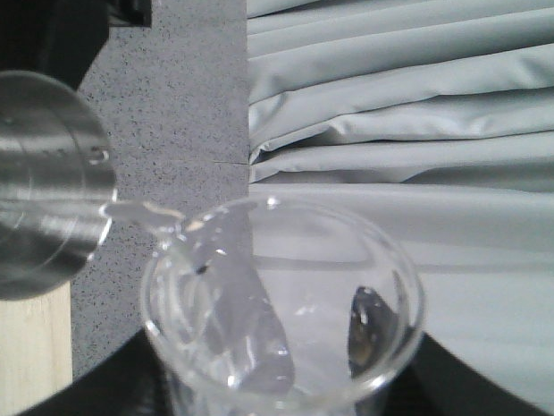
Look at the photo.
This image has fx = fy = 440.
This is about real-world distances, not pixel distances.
### Distance of the spot at pixel 122,80 relative to the spot at pixel 375,401?
377mm

### what is distance of the spot at pixel 367,37 to the camera
544mm

### I wonder if the spot at pixel 122,80 is further away from the camera than the spot at pixel 14,78. Write 1 for yes and 0 for no.
1

### The spot at pixel 375,401 closer than the spot at pixel 49,371? Write 1 for yes and 0 for no.
1

### How far into the scene is the spot at pixel 6,68, counting from the camera?
111mm

### From this vantage point, how far off is the spot at pixel 19,122?
106mm

